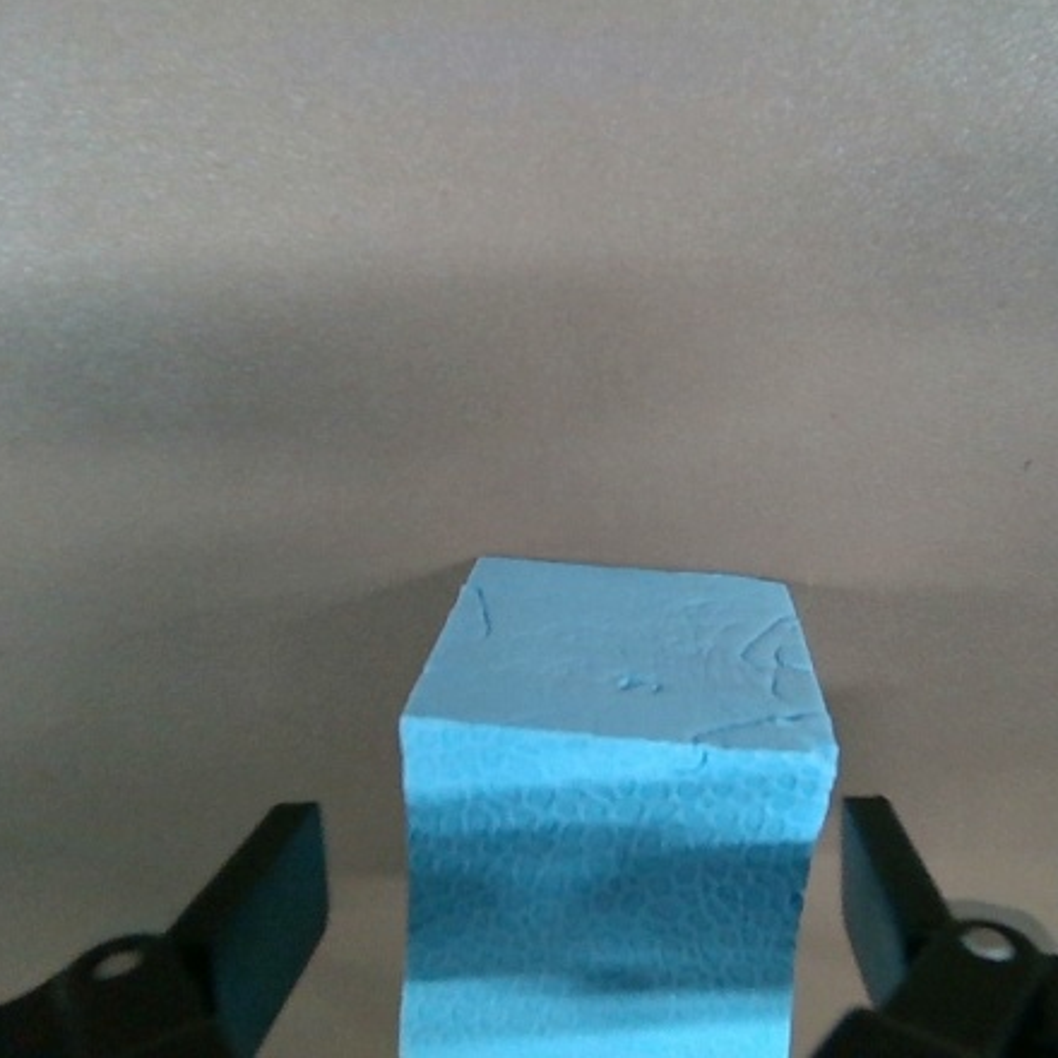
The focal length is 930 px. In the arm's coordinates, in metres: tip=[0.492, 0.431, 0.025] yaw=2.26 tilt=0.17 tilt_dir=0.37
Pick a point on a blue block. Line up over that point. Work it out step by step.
Blue block: at (616, 794)
Where the gripper would land: (584, 823)
Gap right in the picture ≈ 0.009 m
Gap up in the picture ≈ 0.024 m
Picture right, in the arm's axes = (cos(yaw), sin(yaw)) = (cos(2.26), sin(2.26)) = (-0.636, 0.772)
Picture up, in the arm's axes = (-sin(yaw), cos(yaw)) = (-0.772, -0.636)
Move = gap right × picture right + gap up × picture up = 0.009 × (-0.636, 0.772) + 0.024 × (-0.772, -0.636) = (-0.024, -0.008) m
Target = tip + move = (0.492, 0.431) + (-0.024, -0.008) = (0.468, 0.423) m
Length of the move = √((-0.024)² + (-0.008)²) = 0.025 m
Already lined up (within 0.02 m)? 0.025 ≥ 0.02, so no
